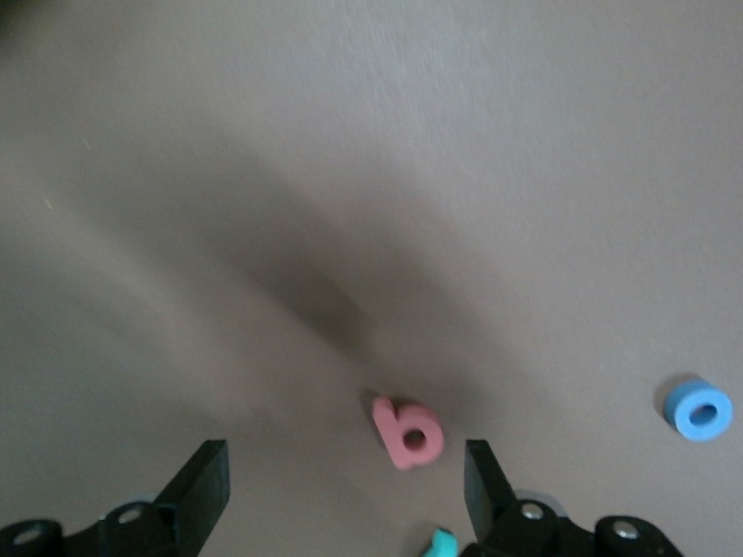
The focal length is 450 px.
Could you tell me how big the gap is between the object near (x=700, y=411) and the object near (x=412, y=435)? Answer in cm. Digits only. 9.4
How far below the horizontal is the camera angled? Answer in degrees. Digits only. 75
